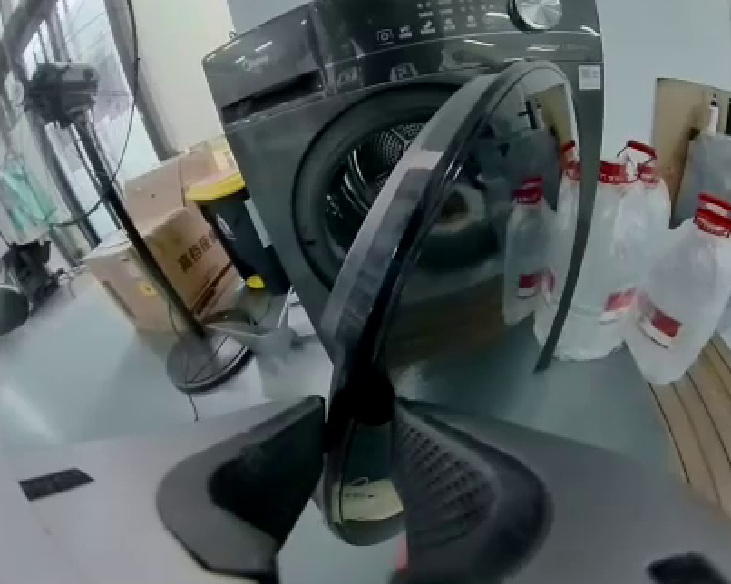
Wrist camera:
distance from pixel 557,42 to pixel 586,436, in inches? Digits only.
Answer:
33
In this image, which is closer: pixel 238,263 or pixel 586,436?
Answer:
pixel 586,436
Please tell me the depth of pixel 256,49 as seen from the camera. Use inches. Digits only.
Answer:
12
